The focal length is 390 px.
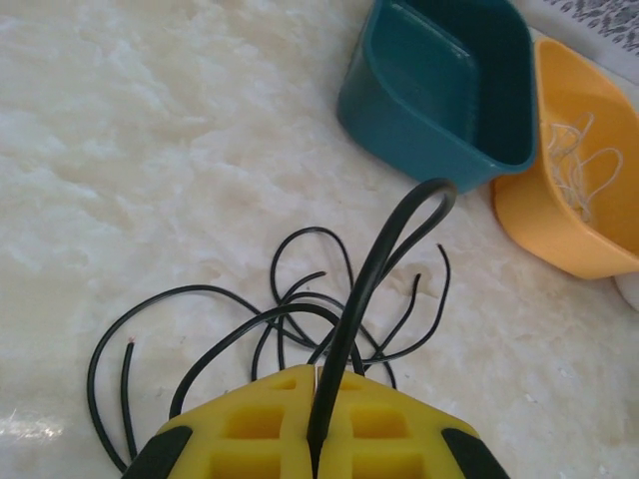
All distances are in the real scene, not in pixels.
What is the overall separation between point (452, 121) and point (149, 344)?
0.34 metres

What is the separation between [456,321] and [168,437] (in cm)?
26.8

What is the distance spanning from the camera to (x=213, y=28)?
0.30 meters

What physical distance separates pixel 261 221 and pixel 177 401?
0.12 metres

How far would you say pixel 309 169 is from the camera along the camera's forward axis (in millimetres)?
288

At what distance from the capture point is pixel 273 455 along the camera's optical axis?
0.192 ft

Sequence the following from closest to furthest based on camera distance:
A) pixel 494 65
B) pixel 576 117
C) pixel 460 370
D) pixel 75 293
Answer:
pixel 75 293
pixel 460 370
pixel 494 65
pixel 576 117

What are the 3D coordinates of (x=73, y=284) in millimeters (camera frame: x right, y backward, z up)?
(-120, -195, -21)

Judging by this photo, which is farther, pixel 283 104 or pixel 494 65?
pixel 494 65

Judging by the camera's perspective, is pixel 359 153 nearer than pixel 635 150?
Yes

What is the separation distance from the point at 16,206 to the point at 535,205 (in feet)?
1.16

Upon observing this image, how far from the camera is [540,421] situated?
0.959 ft

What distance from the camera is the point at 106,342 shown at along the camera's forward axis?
0.19 m

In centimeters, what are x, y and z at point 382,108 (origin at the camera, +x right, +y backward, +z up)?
(4.8, -26.8, 9.2)

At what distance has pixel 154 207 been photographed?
228 mm

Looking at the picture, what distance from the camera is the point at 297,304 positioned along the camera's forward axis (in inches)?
8.98

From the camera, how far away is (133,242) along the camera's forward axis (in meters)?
0.21
